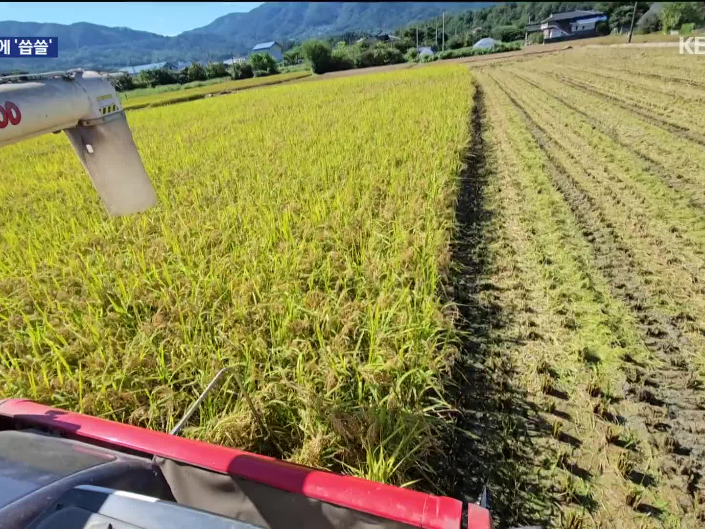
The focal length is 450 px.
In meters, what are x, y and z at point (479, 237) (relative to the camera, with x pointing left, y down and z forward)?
(-1.20, -0.25, 4.21)

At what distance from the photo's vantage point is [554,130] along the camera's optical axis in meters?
8.59

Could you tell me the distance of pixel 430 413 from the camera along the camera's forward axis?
2198 millimetres

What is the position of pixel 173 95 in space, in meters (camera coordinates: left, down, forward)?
(11.64, -10.99, 29.13)

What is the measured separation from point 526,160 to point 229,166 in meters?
4.50

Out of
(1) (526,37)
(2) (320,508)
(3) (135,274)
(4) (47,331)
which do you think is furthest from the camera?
(1) (526,37)

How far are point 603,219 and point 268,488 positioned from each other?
431cm

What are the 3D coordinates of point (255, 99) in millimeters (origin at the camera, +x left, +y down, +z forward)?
(4184, -7113, 19268)

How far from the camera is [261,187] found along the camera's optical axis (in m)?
5.30

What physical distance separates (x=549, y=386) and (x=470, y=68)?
31191mm

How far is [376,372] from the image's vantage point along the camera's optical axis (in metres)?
2.19

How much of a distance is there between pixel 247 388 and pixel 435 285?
4.90 feet

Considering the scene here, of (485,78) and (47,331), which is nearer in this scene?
(47,331)

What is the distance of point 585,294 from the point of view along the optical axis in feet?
10.3

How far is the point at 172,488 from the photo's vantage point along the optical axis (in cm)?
120

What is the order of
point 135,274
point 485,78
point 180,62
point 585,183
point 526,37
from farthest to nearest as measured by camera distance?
point 526,37
point 180,62
point 485,78
point 585,183
point 135,274

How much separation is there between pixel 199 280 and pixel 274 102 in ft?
52.1

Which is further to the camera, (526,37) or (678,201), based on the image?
(526,37)

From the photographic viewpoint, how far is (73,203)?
17.9ft

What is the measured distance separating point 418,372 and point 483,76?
23.7m

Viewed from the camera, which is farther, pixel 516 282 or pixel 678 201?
pixel 678 201

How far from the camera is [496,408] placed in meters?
2.25

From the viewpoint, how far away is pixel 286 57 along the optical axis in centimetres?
6595
